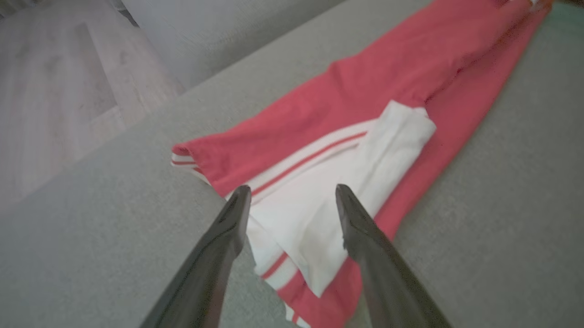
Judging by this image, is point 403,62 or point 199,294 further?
point 403,62

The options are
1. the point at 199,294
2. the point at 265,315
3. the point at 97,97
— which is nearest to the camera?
the point at 199,294

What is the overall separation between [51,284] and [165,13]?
56.5 cm

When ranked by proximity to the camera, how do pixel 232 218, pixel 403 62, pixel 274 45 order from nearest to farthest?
pixel 232 218 → pixel 403 62 → pixel 274 45

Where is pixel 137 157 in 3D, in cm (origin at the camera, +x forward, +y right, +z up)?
(23.1, -16.2, 1.6)

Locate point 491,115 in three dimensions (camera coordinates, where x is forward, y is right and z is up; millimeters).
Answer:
(183, 170, 50)

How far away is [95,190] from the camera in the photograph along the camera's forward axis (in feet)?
0.72

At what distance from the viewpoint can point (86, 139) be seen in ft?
2.70

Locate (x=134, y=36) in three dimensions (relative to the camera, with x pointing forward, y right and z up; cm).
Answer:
(120.9, -88.3, 77.3)

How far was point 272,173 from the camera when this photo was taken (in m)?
0.17

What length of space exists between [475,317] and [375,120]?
0.456 feet

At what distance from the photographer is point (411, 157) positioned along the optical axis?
14.6 centimetres

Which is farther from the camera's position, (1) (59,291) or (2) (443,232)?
(1) (59,291)

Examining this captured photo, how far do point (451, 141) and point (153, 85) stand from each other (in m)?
1.11

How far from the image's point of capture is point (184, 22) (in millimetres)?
446

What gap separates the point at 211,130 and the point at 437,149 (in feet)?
0.66

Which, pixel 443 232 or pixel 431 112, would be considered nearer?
pixel 443 232

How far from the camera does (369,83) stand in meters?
0.19

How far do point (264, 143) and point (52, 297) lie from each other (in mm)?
213

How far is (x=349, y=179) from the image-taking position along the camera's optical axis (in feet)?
0.48

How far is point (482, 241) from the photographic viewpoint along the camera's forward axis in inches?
5.56

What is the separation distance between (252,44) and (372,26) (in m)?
0.24

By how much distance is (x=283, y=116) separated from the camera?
178mm
